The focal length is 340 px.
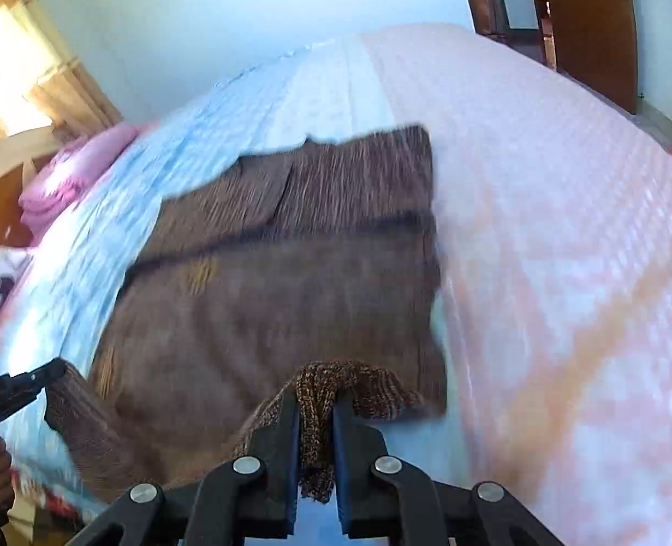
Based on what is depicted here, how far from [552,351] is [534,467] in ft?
0.259

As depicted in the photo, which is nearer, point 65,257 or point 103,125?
point 65,257

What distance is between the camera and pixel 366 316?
0.801 ft

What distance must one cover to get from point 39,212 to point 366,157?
1.478 m

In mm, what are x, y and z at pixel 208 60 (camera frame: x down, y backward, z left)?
(-1579, -1959, 878)

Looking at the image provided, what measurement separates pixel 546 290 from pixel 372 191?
7.75 inches

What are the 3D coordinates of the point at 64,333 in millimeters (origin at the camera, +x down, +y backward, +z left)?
(82, -393, 424)

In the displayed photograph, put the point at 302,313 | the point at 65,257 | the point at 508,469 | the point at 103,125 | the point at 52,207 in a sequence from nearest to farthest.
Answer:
the point at 508,469 → the point at 302,313 → the point at 65,257 → the point at 52,207 → the point at 103,125

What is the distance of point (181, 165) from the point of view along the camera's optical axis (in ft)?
2.184

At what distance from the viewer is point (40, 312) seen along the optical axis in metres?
0.488

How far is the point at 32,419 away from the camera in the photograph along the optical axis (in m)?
0.307

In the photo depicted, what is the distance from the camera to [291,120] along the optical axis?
1.909 feet

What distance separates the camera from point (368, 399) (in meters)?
0.113

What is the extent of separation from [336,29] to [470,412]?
2411 mm

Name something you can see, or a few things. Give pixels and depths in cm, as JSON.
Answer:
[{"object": "pink spread", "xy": [582, 265], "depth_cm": 21.1}]

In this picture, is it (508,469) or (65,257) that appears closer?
(508,469)

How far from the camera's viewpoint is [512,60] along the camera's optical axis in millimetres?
548

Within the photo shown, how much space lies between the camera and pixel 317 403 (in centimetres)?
10.1
